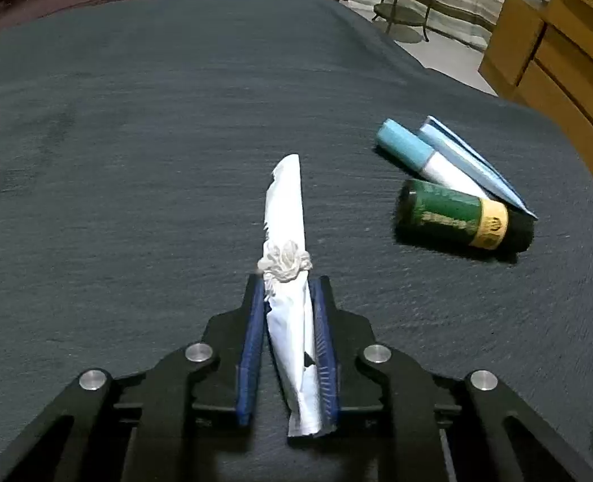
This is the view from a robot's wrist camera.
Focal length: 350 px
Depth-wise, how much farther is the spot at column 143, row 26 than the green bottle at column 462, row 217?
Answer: About 13.7 cm.
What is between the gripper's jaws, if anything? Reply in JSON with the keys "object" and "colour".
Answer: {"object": "long narrow wrapper", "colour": "white"}
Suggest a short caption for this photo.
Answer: Gripper at work on a dark cloth surface
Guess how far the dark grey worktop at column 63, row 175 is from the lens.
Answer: About 15.1 cm.
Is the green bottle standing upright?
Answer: No, it's on its side.
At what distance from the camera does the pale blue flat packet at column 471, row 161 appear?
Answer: About 16.8 cm.
